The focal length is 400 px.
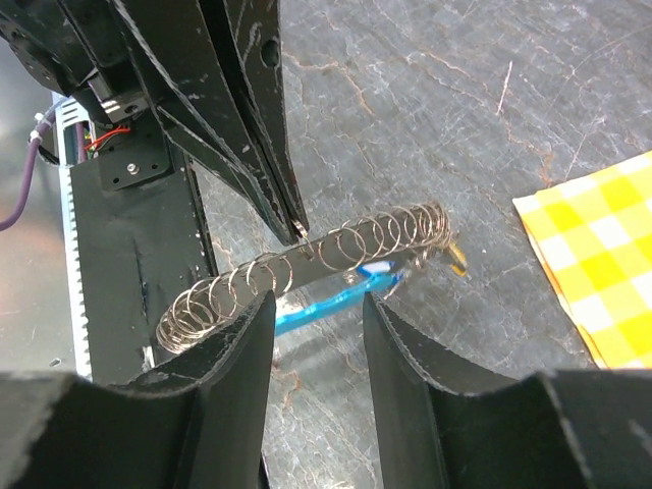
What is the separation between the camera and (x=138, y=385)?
0.067 meters

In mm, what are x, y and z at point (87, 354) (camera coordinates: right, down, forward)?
(-201, 92, 334)

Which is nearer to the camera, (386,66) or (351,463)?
(351,463)

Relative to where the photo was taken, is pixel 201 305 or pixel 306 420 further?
pixel 306 420

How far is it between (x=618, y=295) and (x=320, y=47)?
36.3 centimetres

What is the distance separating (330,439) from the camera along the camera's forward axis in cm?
29.1

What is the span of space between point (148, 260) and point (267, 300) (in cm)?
26.2

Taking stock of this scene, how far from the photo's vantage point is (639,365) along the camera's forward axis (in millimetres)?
277

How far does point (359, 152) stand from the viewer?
37.5cm

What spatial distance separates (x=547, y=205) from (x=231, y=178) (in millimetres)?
263

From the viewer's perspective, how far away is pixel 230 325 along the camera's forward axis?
110 mm

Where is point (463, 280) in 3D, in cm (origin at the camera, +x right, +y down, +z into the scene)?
(11.2, 2.8, 32.0)

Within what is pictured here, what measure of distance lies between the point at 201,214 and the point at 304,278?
22.4 cm

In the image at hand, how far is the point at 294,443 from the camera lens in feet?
0.960

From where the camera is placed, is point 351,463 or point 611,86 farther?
point 611,86

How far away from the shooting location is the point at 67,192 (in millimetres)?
398

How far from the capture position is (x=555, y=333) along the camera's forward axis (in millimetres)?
297
